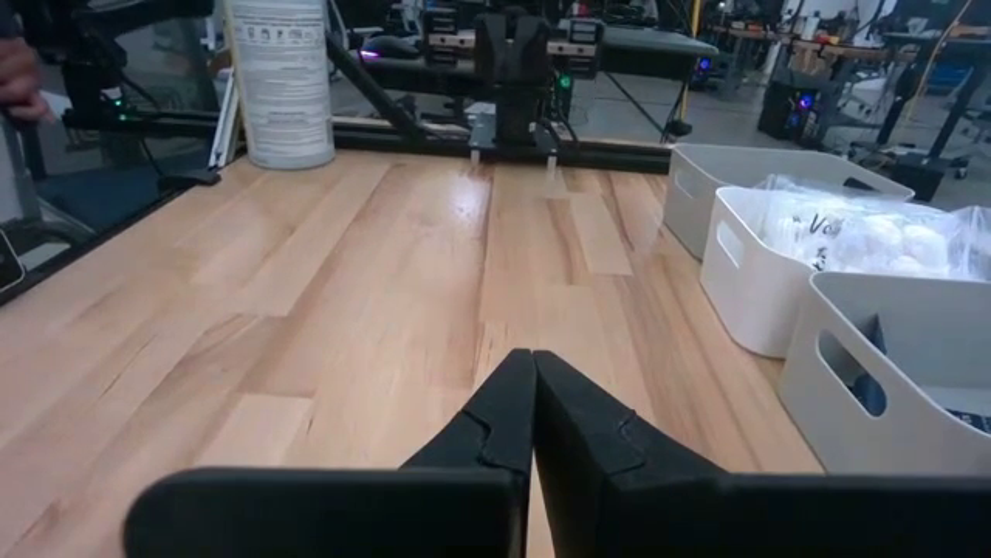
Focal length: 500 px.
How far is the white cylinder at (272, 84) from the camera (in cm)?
56.2
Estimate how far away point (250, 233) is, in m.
0.469
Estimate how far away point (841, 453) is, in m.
0.260
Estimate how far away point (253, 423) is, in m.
0.273
